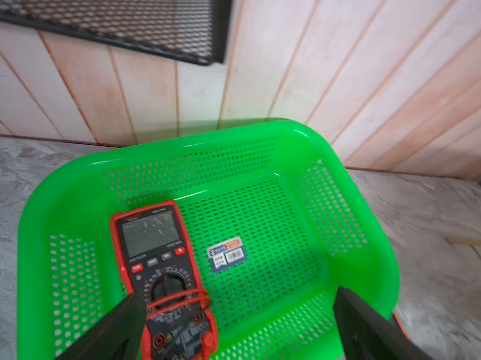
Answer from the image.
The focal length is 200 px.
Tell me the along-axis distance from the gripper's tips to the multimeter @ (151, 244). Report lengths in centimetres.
Looking down the gripper's axis, the fingertips are behind the multimeter @ (151, 244) by 11.8cm.
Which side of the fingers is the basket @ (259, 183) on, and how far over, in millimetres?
Lining my fingers up with the basket @ (259, 183) takes a sideways move of 35mm to the right.
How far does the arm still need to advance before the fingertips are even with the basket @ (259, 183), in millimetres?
Projected onto the approach axis, the distance from the fingertips to the basket @ (259, 183) comes to 253mm.
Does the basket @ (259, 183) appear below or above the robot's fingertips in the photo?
In the photo, the basket @ (259, 183) is above the robot's fingertips.
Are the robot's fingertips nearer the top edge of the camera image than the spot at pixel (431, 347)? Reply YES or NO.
YES.
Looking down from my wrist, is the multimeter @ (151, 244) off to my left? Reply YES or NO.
YES
